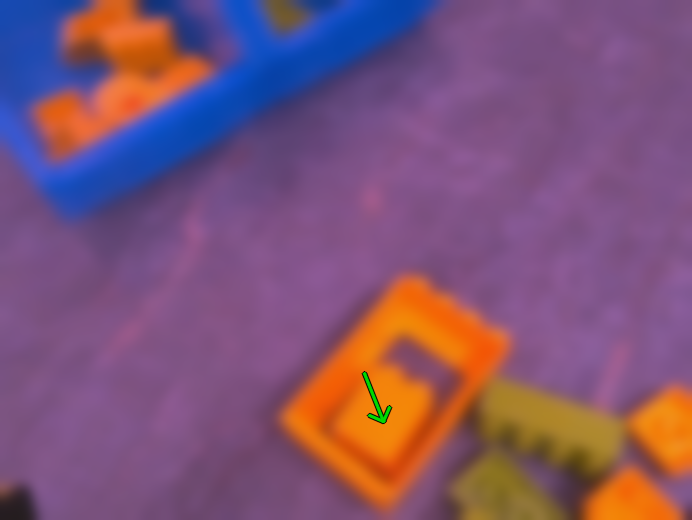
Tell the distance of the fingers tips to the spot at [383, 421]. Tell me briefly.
I estimate 0.217 meters.
